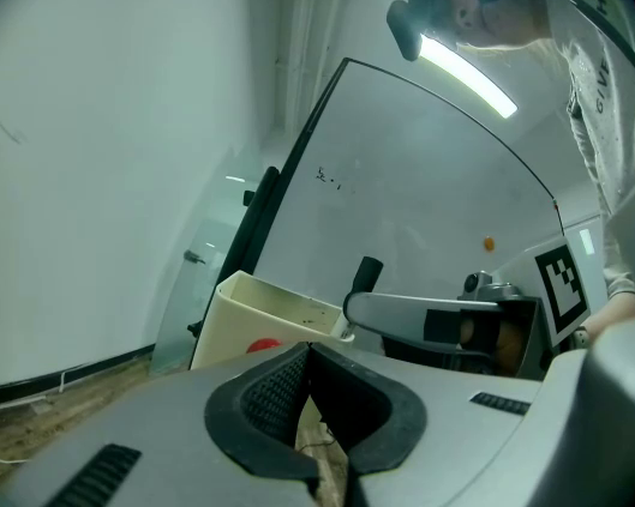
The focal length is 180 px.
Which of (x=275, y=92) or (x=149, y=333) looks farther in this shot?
(x=275, y=92)

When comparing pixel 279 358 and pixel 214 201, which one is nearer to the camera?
pixel 279 358

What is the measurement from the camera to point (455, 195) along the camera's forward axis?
1.211 ft

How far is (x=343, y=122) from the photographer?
34.7cm

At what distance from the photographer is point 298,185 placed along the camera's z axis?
286mm

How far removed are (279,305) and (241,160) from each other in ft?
8.000

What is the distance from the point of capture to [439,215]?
1.120ft

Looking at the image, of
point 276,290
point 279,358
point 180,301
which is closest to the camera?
point 279,358

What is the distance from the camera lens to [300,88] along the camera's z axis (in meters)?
2.089

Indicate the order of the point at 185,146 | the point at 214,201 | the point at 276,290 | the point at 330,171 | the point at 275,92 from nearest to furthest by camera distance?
the point at 276,290 < the point at 330,171 < the point at 185,146 < the point at 214,201 < the point at 275,92

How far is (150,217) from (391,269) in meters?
1.579

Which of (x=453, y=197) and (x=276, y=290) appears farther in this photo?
(x=453, y=197)

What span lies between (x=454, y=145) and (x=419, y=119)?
13.1 cm

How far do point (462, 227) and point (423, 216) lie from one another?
4.81 inches

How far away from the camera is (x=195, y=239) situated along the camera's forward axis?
5.539 feet

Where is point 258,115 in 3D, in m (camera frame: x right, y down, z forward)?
(-0.766, -1.863, 2.016)

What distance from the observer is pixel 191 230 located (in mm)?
1583

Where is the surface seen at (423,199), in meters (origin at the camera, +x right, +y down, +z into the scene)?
(0.219, -0.112, 0.340)

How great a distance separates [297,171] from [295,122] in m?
3.099

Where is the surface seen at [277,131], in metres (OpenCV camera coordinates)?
(-0.647, -2.077, 2.679)

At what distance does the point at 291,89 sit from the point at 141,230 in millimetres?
2610

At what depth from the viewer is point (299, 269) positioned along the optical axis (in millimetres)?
257

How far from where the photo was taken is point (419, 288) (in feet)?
0.956
